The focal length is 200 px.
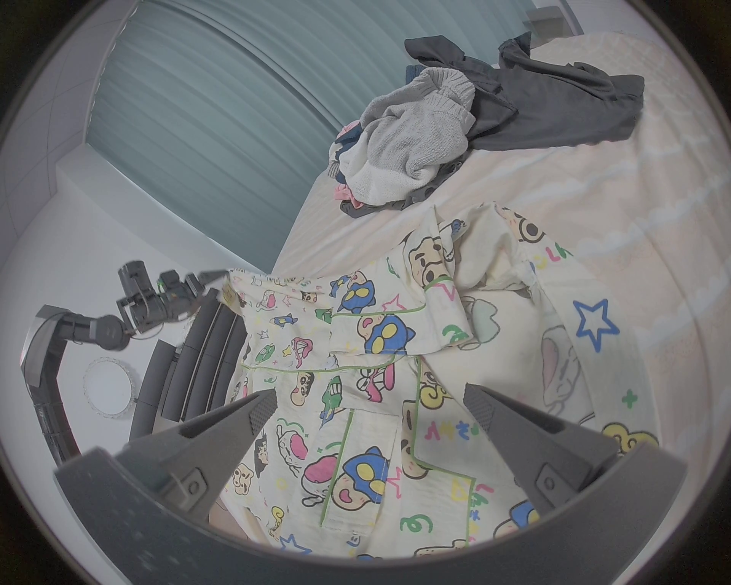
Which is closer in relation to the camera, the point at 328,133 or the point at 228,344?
the point at 328,133

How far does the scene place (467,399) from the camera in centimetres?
8.9

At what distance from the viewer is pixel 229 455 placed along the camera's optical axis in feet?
0.151

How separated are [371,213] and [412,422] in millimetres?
327

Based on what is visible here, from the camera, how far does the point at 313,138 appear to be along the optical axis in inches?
43.32

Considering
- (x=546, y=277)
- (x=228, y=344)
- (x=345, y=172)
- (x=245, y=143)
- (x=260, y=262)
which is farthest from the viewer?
(x=260, y=262)

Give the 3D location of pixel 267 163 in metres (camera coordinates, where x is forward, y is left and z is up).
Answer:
(1.212, 0.724, 0.956)

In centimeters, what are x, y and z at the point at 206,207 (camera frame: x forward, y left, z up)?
(140.5, 144.4, 77.0)

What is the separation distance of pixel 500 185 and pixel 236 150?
5.547 ft

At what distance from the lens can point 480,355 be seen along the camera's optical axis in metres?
0.125

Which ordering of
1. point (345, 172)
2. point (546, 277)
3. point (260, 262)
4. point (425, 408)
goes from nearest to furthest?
point (546, 277) → point (425, 408) → point (345, 172) → point (260, 262)

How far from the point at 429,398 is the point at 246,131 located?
1.707 meters

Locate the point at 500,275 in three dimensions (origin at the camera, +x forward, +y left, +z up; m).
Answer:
(0.124, -0.097, 0.012)

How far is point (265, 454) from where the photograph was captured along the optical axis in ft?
0.574

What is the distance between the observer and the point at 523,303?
120mm

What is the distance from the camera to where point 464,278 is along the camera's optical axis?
0.135m

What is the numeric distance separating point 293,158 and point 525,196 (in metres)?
1.523

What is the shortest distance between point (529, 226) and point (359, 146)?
0.963 ft

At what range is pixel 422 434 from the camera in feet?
0.350

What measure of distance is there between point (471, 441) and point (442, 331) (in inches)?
2.90

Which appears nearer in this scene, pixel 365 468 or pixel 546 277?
pixel 546 277

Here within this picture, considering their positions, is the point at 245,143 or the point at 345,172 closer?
the point at 345,172

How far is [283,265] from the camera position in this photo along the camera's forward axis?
57.5cm
